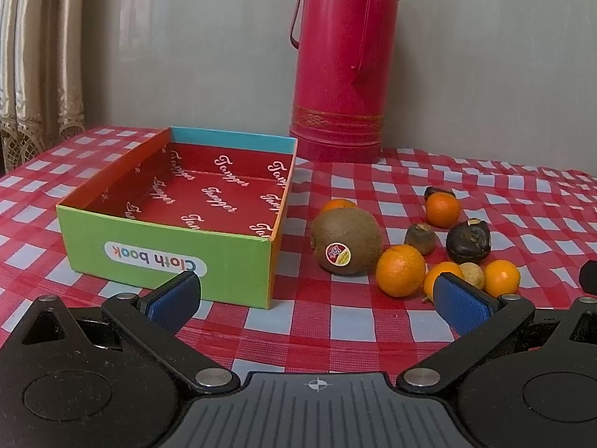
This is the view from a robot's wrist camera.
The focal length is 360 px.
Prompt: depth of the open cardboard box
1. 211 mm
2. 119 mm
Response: 1.

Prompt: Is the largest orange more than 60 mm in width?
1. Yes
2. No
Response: 2.

